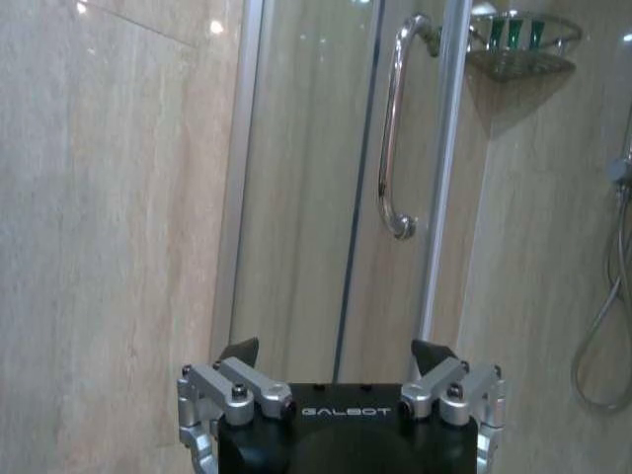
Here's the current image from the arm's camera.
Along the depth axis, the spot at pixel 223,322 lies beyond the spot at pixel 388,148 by 35.4 centimeters.
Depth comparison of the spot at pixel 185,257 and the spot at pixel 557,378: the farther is the spot at pixel 557,378.
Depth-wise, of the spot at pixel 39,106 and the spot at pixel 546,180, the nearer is the spot at pixel 39,106.
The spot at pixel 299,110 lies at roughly 61.5 centimeters from the camera.
